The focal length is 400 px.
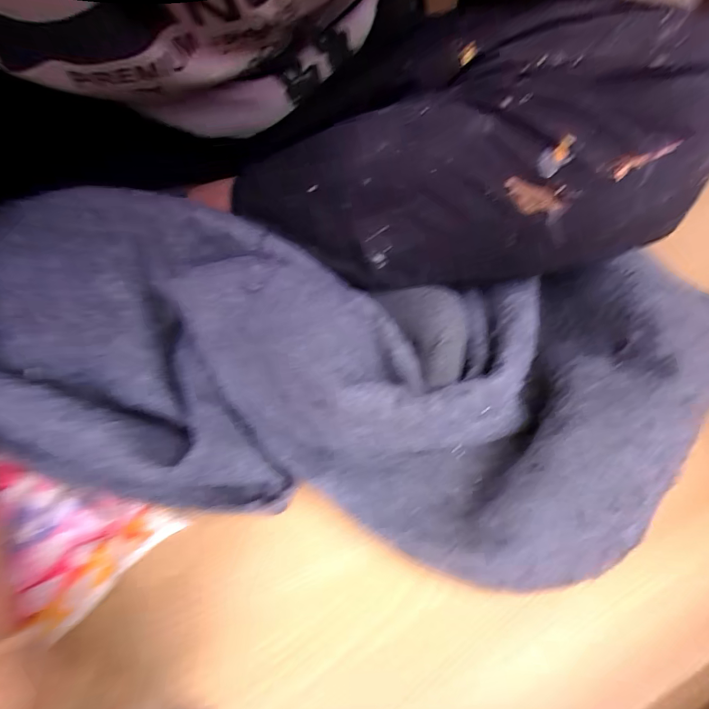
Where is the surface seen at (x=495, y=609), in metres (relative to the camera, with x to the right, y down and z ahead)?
(0.090, 0.166, 0.255)

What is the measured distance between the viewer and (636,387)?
10.35 inches

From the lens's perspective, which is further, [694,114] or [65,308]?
[65,308]

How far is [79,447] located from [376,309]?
0.21 metres

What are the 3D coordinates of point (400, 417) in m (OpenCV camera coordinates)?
(0.027, 0.039, 0.242)

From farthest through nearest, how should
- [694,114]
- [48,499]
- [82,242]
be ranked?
[82,242] → [48,499] → [694,114]

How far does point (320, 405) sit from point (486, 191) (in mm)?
162

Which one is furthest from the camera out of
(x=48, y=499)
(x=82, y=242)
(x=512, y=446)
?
(x=512, y=446)

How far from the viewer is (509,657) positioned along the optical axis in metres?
0.24

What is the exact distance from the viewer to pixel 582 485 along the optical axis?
24.2 centimetres

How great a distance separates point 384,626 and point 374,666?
2.2 cm

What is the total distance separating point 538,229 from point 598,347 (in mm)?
125

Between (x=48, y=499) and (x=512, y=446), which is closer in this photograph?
(x=48, y=499)

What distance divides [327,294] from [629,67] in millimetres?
193

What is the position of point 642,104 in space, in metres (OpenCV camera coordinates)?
(0.139, -0.121, 0.215)

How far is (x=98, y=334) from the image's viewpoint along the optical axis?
10.02 inches

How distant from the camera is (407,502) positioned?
0.27 meters

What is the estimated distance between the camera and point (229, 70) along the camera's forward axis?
297 mm

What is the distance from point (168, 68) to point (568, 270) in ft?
1.13

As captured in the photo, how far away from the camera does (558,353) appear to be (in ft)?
1.10

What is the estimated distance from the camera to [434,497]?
282mm

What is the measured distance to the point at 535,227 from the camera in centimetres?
24.5
